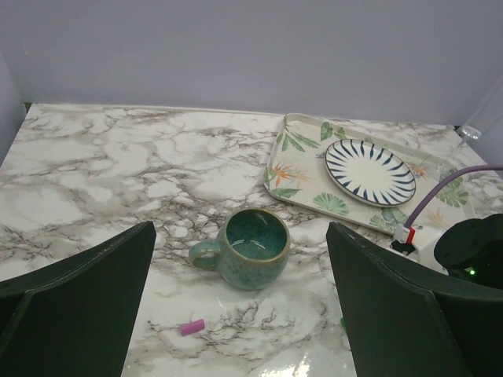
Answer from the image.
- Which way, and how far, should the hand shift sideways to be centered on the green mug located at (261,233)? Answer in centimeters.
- Right 1.8 centimeters.
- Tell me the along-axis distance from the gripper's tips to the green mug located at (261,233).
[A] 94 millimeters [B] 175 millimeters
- [B] 175 millimeters
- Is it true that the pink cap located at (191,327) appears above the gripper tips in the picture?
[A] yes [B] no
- [B] no
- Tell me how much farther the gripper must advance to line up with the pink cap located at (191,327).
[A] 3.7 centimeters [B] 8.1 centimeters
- [A] 3.7 centimeters
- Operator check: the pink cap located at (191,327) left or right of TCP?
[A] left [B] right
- [A] left
